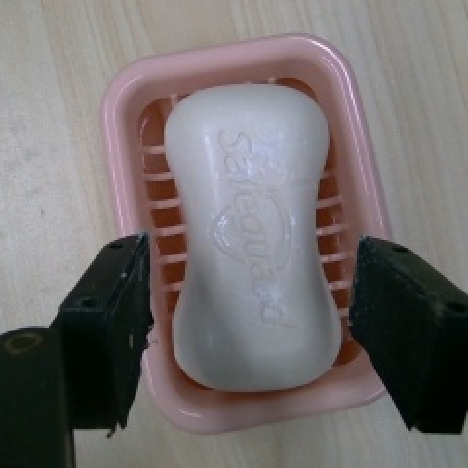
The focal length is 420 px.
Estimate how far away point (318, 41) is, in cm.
13.5
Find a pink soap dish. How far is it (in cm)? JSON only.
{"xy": [291, 61], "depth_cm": 13.5}
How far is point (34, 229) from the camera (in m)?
0.164
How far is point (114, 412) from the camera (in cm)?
7.3
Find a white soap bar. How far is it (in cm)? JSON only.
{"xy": [258, 336], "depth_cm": 11.8}
